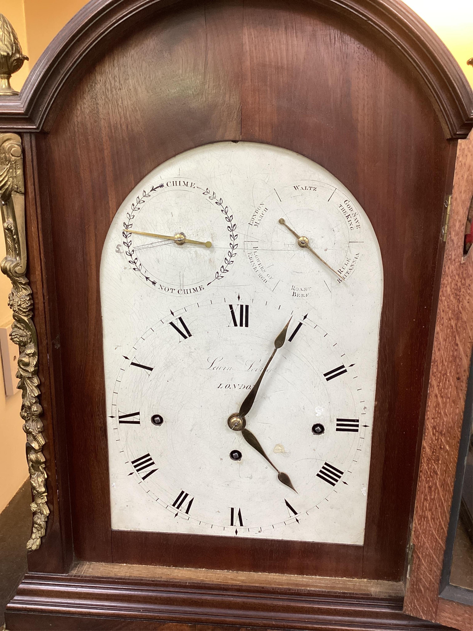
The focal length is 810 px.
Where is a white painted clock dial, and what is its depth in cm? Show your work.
Location: (229, 344)
Edge pixels: (239, 145), (245, 536)
Apparent span = √((245 − 239)² + (536 − 145)²) = 391 px
Physical span ≈ 29.2 cm
Depth = focal length × physical span ÷ apparent span = 810 × 29.2 ÷ 391 = 60.5 cm
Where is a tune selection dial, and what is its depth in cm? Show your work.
Location: (304, 238)
Edge pixels: (253, 271), (356, 205)
Apparent span = √((356 − 253)² + (271 − 205)²) = 122 px
Physical span ≈ 8.7 cm
Depth = focal length × physical span ÷ apparent span = 810 × 8.7 ÷ 122 = 57.8 cm
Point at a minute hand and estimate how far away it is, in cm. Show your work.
Location: (256, 386)
Edge pixels: (241, 415), (291, 315)
Apparent span = √((291 − 241)² + (415 − 315)²) = 112 px
Physical span ≈ 8.4 cm
Depth = focal length × physical span ÷ apparent span = 810 × 8.4 ÷ 112 = 60.8 cm
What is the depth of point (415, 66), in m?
0.546
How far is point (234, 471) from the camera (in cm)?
63.1
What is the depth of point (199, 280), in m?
0.599
